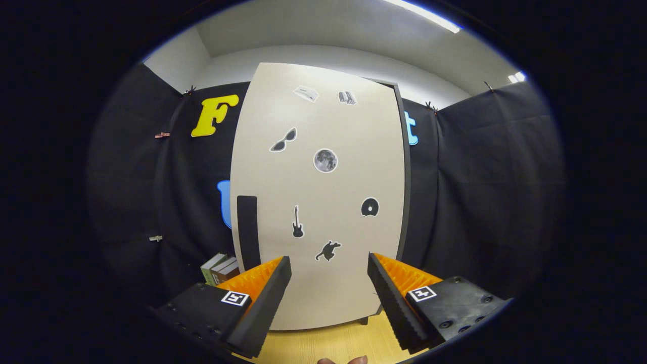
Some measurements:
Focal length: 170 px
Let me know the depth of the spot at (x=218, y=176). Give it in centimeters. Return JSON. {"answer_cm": 70.2}
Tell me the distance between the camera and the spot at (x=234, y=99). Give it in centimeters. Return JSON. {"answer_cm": 72.3}
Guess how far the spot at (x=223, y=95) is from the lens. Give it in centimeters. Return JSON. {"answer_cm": 72.0}
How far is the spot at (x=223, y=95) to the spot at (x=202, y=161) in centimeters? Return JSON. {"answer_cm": 50.0}
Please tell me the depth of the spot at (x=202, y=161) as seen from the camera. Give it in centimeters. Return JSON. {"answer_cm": 69.3}
